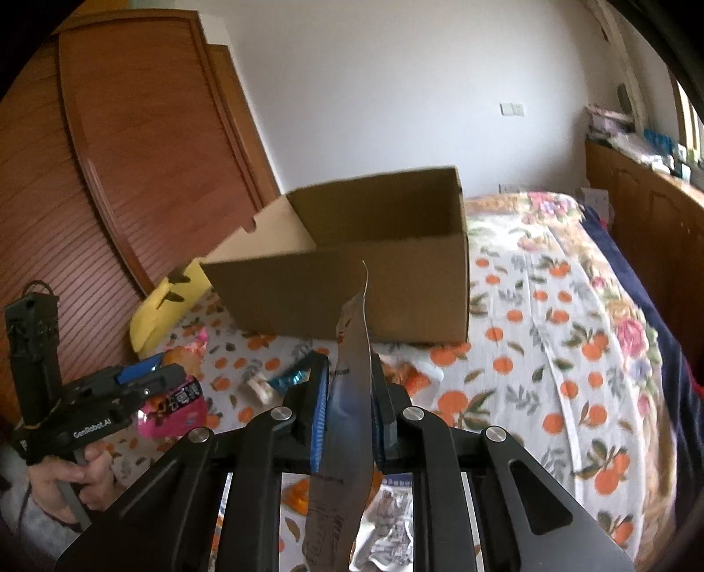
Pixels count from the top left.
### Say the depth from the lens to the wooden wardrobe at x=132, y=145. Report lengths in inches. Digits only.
23.3

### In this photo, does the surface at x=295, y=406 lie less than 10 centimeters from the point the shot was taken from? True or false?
true

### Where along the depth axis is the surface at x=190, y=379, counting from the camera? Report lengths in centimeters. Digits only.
18.6

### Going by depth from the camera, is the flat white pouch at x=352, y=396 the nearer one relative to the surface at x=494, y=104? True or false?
true

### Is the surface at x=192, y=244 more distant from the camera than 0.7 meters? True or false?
true

